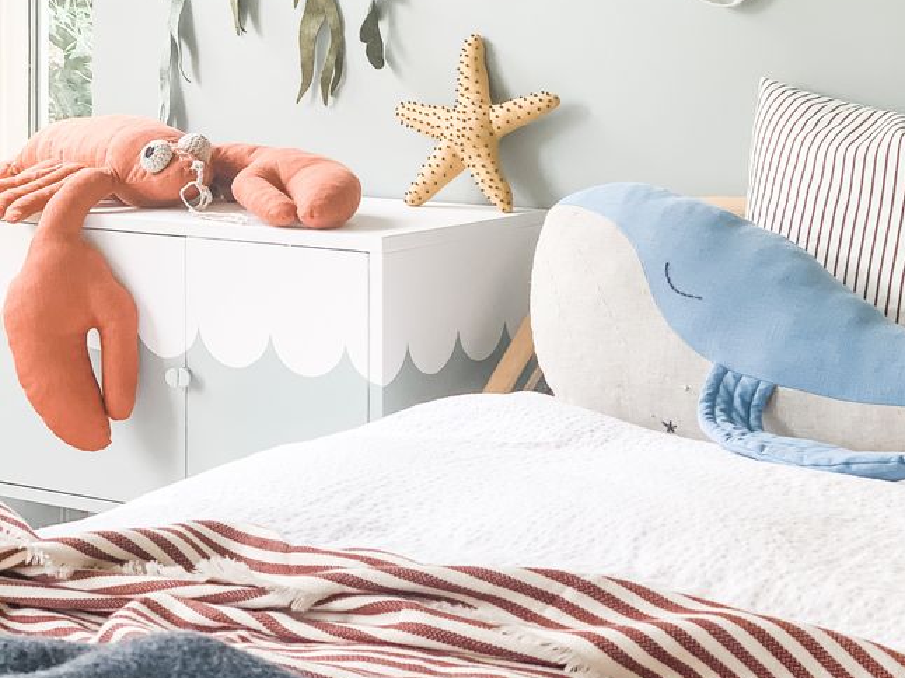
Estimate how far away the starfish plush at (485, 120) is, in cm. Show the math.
Edges: (482, 37), (483, 194)
Actual size ≈ 22.8 cm
Apparent size = √((483 − 482)² + (194 − 37)²) = 157 px
Focal length ≈ 1470 px
Depth = focal length × actual size / apparent size = 1470 × 22.8 / 157 = 213.5 cm
